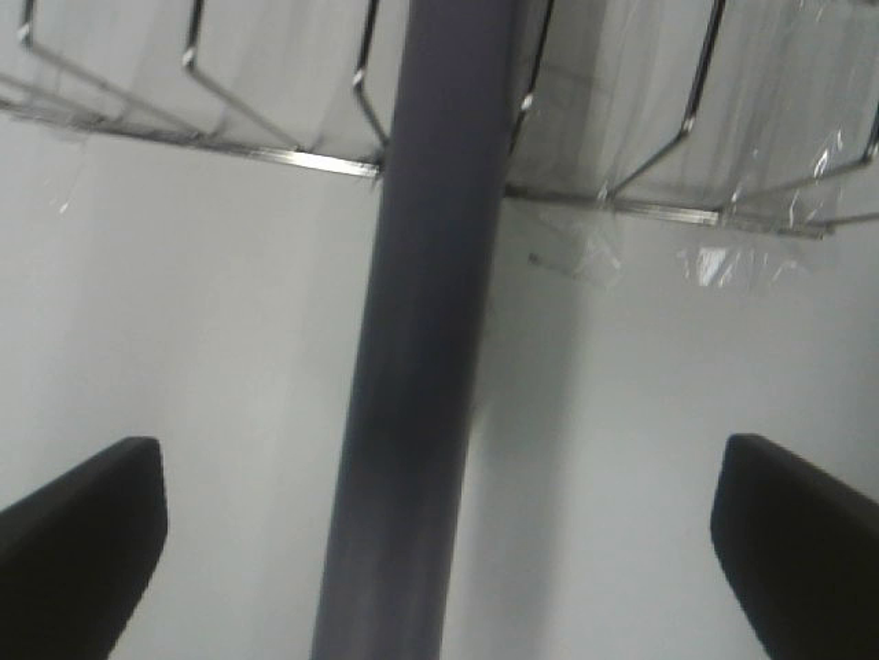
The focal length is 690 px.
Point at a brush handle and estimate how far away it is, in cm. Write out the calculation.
Position in the image: (420, 344)
Opposite edges: (363, 322), (478, 338)
Size in pixels = √((478 - 363)² + (338 - 322)²) = 116 px
Physical size ≈ 2.8 cm
Depth = focal length · physical size / size in pixels = 690 · 2.8 / 116 = 16.7 cm
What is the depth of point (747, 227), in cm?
24.4
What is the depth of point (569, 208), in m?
0.249
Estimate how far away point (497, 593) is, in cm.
26.6
